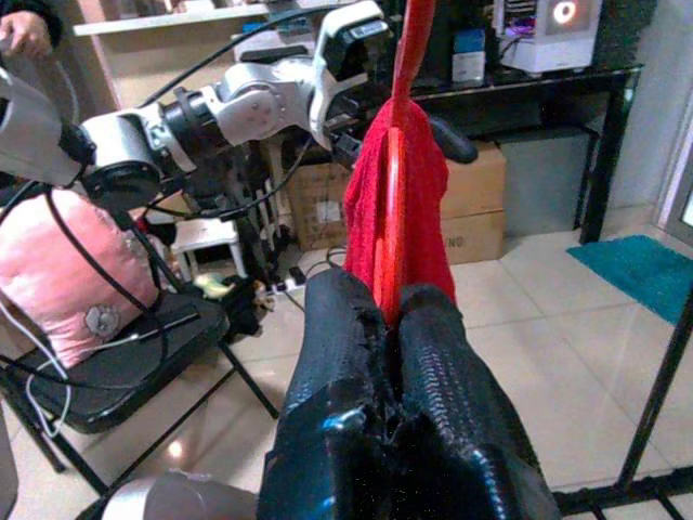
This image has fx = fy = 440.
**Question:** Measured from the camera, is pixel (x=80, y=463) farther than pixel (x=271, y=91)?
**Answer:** yes

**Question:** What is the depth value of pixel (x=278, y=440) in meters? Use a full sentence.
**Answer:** Pixel (x=278, y=440) lies at roughly 0.064 m from the camera.

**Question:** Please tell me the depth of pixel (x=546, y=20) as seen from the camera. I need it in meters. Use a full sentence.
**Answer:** The depth of pixel (x=546, y=20) is 1.244 m.

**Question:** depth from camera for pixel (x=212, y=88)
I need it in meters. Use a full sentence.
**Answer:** The scene depth at pixel (x=212, y=88) is 0.390 m.

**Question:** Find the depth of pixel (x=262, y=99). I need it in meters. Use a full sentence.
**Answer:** The depth of pixel (x=262, y=99) is 0.379 m.

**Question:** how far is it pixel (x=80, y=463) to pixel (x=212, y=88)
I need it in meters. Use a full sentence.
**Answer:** The 3D distance between pixel (x=80, y=463) and pixel (x=212, y=88) comes to 0.867 m.

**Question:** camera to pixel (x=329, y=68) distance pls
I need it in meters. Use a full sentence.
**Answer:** The camera sees pixel (x=329, y=68) at a depth of 0.348 m.

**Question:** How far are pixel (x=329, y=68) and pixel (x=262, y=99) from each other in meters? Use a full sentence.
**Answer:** The distance separating pixel (x=329, y=68) and pixel (x=262, y=99) is roughly 0.068 m.

